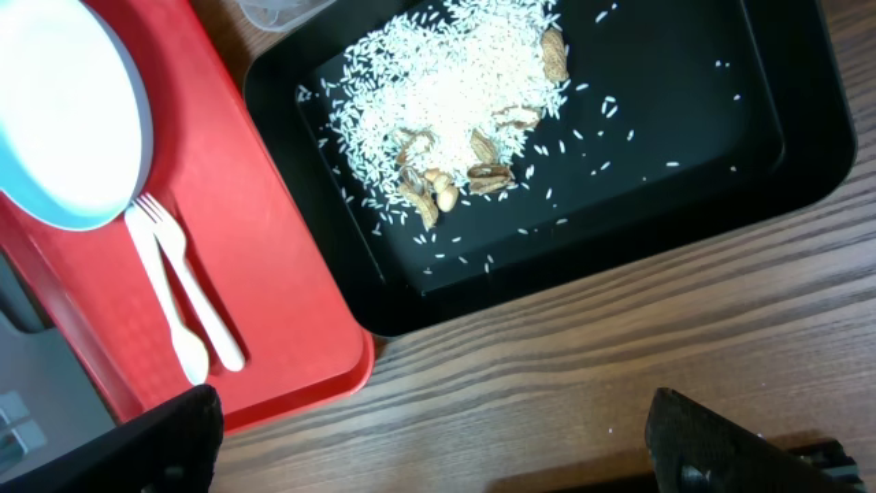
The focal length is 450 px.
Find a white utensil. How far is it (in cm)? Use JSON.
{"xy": [169, 233], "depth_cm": 34.8}
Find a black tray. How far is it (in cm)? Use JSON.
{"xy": [761, 148], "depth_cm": 23.1}
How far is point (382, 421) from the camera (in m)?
0.357
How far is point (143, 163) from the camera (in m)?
0.320
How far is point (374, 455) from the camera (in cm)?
37.1
